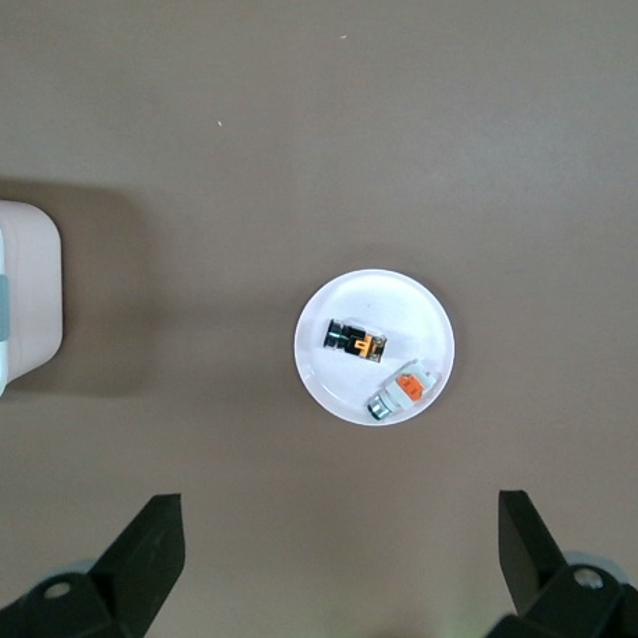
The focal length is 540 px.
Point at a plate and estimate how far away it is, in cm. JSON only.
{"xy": [387, 303], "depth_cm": 62.6}
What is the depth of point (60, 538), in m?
0.704
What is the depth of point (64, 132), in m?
0.619
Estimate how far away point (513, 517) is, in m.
0.133
